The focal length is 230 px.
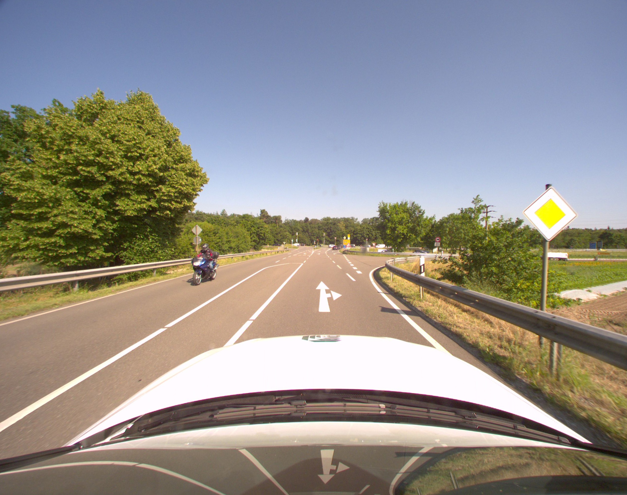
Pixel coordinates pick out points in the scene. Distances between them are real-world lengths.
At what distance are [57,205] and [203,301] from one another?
9.41m

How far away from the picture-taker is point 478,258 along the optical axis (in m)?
11.2

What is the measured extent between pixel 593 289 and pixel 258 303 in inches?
1348

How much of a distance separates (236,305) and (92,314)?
10.4 feet

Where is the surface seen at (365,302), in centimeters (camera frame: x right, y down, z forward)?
(131, 152, 647)

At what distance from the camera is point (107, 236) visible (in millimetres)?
12261

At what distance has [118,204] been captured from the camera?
1169cm

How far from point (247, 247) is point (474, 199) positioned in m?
52.5

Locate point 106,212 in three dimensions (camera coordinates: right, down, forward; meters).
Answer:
(-10.85, -1.70, 12.05)

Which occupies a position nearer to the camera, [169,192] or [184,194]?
[169,192]

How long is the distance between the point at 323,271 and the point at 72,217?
40.3 feet

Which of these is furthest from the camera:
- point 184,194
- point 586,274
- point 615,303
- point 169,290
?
point 586,274

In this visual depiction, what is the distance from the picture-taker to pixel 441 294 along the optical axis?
210 inches

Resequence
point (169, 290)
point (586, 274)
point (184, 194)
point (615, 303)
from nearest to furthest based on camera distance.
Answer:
1. point (169, 290)
2. point (184, 194)
3. point (615, 303)
4. point (586, 274)

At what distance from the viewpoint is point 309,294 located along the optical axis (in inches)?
303

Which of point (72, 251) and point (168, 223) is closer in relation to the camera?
point (72, 251)

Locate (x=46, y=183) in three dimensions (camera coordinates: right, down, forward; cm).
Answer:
(-1232, -279, 1067)

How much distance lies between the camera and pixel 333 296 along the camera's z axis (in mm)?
7241

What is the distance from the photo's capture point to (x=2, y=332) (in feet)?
14.2

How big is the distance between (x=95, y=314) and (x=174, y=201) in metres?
9.68

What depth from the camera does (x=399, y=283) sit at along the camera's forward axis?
10.1 meters

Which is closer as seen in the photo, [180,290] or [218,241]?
[180,290]

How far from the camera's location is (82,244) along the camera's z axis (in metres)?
11.2
